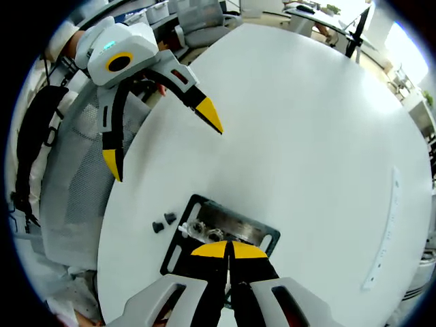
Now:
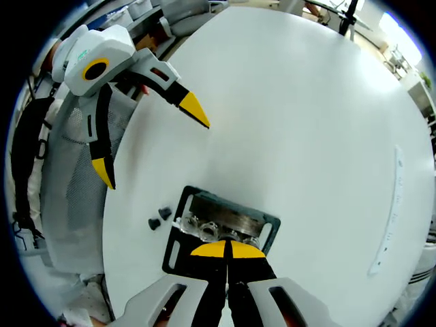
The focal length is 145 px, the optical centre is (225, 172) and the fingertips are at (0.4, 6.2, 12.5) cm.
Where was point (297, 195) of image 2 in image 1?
[298, 208]
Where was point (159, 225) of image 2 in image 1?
[162, 228]
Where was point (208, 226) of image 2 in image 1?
[214, 232]
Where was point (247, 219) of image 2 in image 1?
[251, 228]
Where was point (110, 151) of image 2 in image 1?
[122, 145]
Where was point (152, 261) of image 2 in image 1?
[150, 265]
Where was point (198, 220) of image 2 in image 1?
[205, 226]
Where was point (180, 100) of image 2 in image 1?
[197, 104]
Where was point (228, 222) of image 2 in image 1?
[233, 230]
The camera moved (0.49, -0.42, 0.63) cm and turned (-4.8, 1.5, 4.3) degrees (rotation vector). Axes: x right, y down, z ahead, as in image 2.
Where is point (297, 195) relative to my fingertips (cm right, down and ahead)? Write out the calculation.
Same point in image 1: (298, 208)
Lens distortion: too large to triangulate
Estimated depth ≈ 18.0 cm
Right of the camera ≈ 9.9 cm
Down from the camera ≈ 3.1 cm
Offset = (right, down, depth) - fingertips = (9.9, 3.1, 18.0) - (0.4, 6.2, 12.5) = (9.5, -3.1, 5.5) cm
Is that point where the fingertips would close? no
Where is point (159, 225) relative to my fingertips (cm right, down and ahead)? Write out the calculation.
Same point in image 1: (162, 228)
Lens distortion: too large to triangulate
Estimated depth ≈ 19.2 cm
Right of the camera ≈ -9.9 cm
Down from the camera ≈ 7.9 cm
Offset = (right, down, depth) - fingertips = (-9.9, 7.9, 19.2) - (0.4, 6.2, 12.5) = (-10.3, 1.7, 6.7) cm
Is that point where the fingertips would close? no
